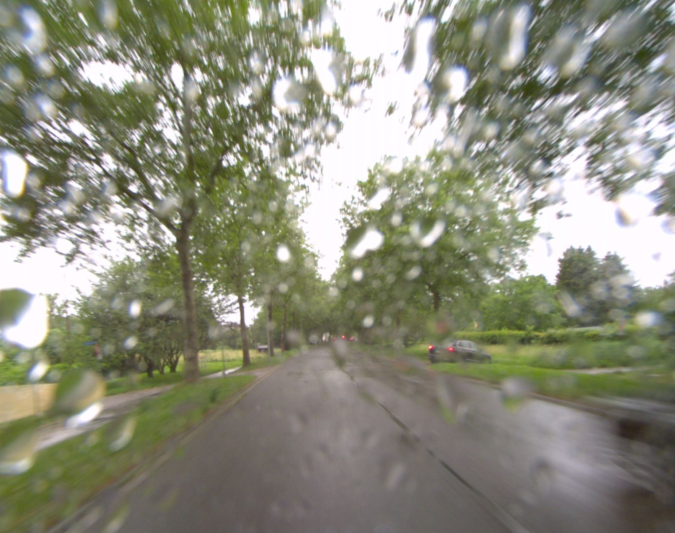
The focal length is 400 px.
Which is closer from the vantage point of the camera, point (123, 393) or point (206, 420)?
point (206, 420)

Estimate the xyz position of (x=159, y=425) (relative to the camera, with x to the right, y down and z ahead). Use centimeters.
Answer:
(-345, 303, 711)

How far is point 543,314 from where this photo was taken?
57.5 m

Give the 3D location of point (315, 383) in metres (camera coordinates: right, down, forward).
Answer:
(-0.91, 4.57, 15.28)

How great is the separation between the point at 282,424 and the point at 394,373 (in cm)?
1194

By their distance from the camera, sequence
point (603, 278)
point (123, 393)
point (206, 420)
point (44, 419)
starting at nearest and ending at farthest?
point (206, 420) → point (44, 419) → point (123, 393) → point (603, 278)

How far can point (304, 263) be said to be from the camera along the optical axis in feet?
118

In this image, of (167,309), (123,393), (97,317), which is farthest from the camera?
(167,309)

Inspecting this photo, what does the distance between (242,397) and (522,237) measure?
24.7 metres

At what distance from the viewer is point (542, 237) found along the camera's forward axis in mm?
31131

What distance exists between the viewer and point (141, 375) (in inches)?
1386

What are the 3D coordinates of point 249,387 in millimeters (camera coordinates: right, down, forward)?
(-3171, 4263, 13579)

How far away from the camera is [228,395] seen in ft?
36.9

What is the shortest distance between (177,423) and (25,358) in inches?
1156

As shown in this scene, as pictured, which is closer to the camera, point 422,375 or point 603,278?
point 422,375

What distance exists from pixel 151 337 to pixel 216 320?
9.34 meters

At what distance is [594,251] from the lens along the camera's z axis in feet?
267

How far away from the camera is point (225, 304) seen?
36.1 metres

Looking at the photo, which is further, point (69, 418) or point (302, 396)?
point (69, 418)

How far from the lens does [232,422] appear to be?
784cm

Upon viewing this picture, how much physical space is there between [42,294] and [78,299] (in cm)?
3135

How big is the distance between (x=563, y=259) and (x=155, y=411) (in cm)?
8257

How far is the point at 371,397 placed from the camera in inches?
431
